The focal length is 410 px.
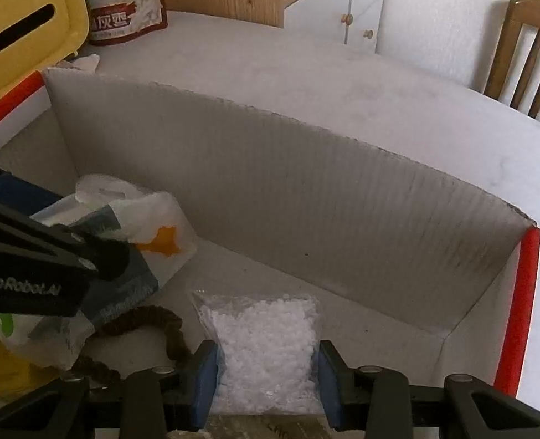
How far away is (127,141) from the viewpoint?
8.95 inches

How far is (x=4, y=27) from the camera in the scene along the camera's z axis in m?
0.31

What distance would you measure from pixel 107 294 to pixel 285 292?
101 mm

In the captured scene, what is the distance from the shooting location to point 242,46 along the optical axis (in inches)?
17.02

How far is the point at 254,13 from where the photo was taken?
1.572 feet

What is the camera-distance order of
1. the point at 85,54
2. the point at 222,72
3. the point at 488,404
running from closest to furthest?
the point at 488,404, the point at 222,72, the point at 85,54

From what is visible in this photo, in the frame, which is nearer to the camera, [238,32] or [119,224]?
[119,224]

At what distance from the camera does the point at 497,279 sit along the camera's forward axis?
6.24 inches

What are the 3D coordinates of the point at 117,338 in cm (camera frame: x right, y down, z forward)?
(-8.6, 6.6, 21.5)

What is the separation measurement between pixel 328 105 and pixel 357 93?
37 mm

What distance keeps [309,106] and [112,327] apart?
24.8 centimetres

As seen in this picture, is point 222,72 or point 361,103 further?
point 222,72

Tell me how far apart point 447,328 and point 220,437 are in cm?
13.5

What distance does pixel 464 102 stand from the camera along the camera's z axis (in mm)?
373

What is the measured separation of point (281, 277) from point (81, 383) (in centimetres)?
17.1

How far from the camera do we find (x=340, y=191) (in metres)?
0.18

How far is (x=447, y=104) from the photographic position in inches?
14.51

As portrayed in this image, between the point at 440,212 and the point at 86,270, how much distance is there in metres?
0.14

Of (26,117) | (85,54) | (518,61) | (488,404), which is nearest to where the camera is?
(488,404)

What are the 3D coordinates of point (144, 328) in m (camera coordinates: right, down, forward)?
(-0.070, 0.060, 0.219)

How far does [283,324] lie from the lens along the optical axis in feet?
0.47

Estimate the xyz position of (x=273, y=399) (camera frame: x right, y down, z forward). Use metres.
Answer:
(0.001, 0.060, 0.129)

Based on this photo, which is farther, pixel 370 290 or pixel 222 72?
pixel 222 72
